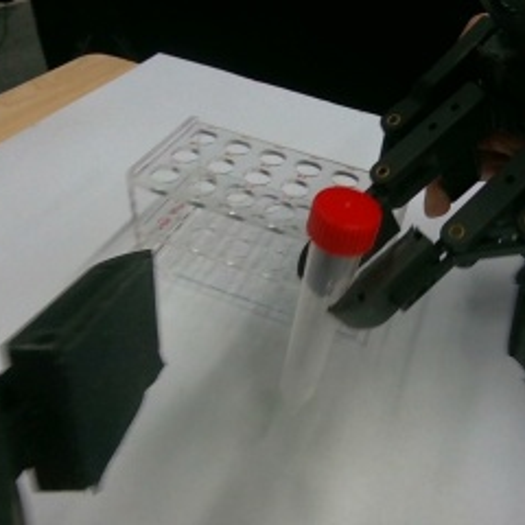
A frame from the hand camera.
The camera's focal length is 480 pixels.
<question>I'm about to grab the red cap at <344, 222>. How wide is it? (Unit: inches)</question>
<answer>That'd be about 0.8 in.</answer>
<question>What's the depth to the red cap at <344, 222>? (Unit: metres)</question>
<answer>The red cap at <344, 222> sits about 0.134 m away.</answer>
